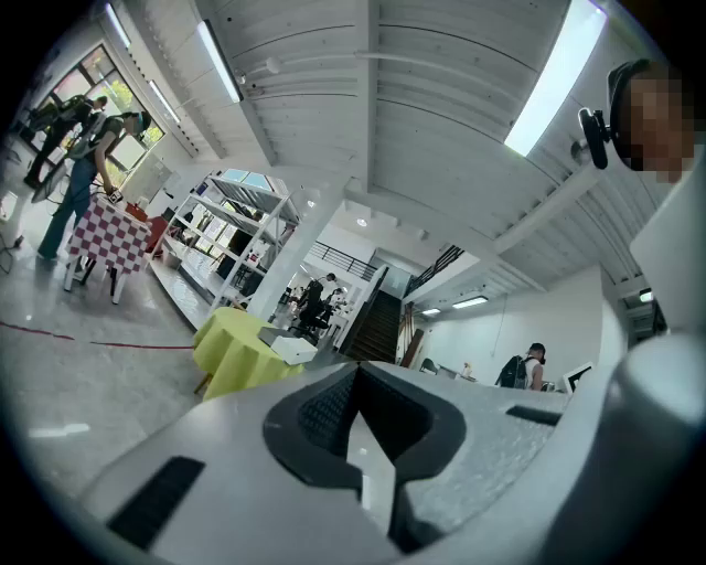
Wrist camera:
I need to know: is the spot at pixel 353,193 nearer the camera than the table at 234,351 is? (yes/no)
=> No
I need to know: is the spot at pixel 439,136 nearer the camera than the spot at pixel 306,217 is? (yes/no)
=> Yes
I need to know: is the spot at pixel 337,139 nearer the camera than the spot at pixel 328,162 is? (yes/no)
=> Yes
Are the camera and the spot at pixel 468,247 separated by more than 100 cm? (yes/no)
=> Yes
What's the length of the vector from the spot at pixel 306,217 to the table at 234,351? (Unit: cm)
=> About 191 cm
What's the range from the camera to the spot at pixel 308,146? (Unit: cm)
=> About 208 cm
